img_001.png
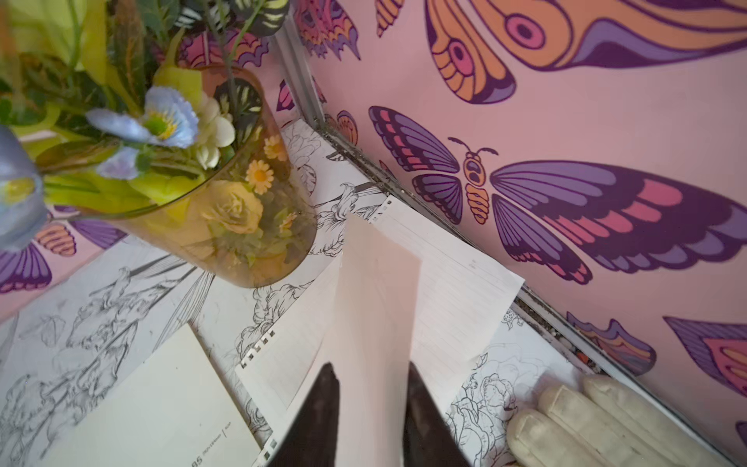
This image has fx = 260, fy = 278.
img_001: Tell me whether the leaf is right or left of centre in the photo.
left

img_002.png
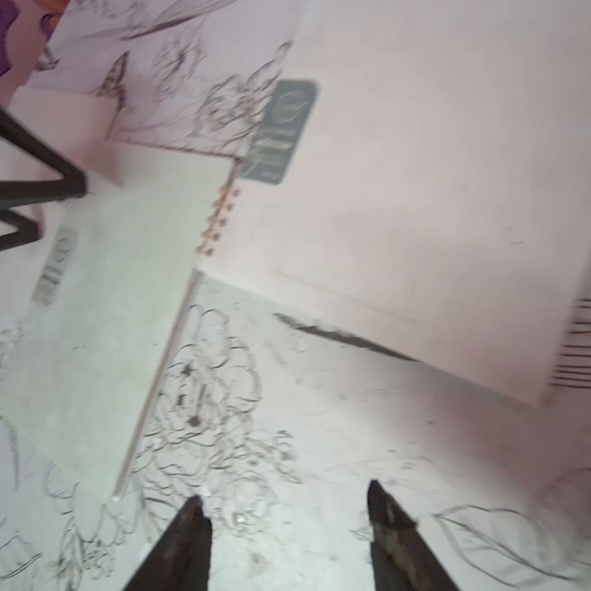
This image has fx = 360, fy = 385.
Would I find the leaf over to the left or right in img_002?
left

